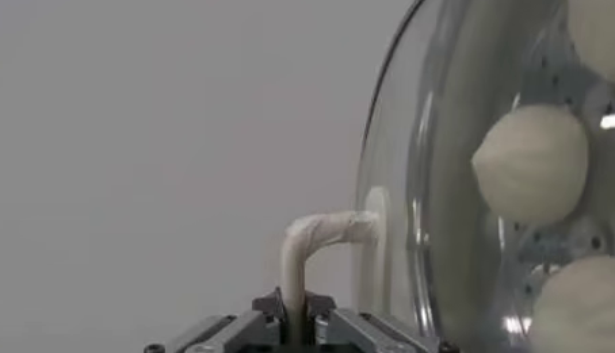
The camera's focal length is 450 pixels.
**At what distance from the camera does point (604, 156) appear?
(A) 15 centimetres
(B) 71 centimetres
(C) 43 centimetres
(D) 25 centimetres**
(D)

**Guess how far point (534, 133) is from the lens.
(A) 45 centimetres
(B) 26 centimetres**
(B)

**How far away does point (262, 223) sit from the point where this was shot?
(A) 57 centimetres
(B) 15 centimetres
(C) 112 centimetres
(D) 30 centimetres**
(A)

**Camera-wise, point (606, 19) or point (137, 154), which is closer?
(A) point (137, 154)
(B) point (606, 19)**
(B)

